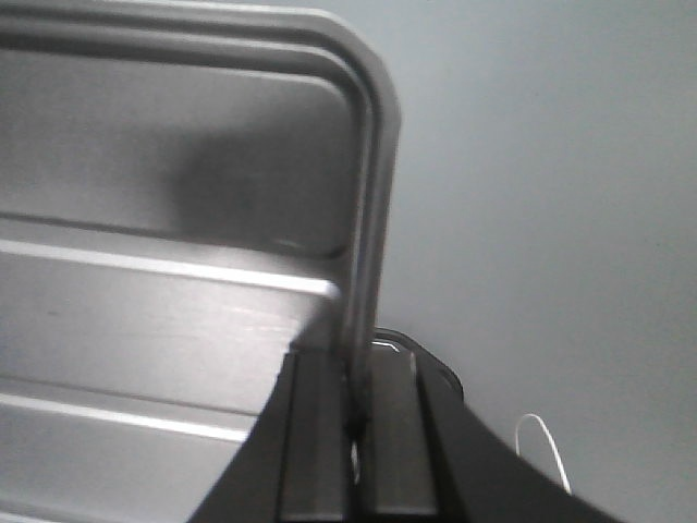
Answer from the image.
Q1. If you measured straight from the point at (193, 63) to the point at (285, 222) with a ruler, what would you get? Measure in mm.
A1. 40 mm or so.

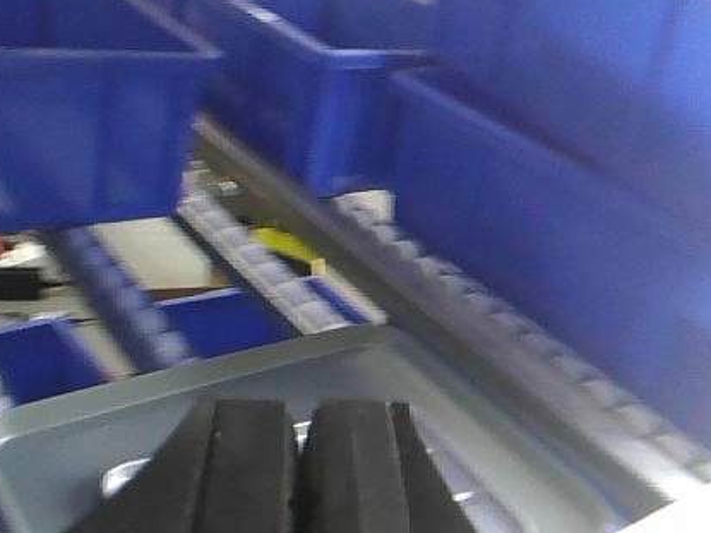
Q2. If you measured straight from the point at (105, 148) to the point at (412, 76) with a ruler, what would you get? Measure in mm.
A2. 318 mm or so.

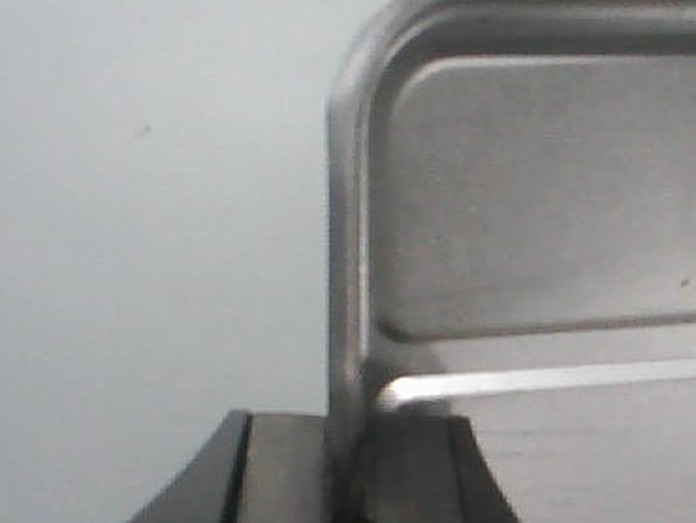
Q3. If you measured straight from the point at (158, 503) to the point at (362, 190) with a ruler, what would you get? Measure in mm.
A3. 56 mm or so.

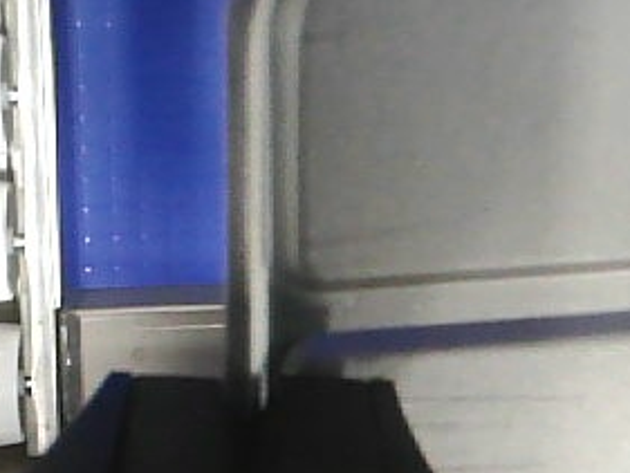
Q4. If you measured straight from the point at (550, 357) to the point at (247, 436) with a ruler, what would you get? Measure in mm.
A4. 42 mm or so.

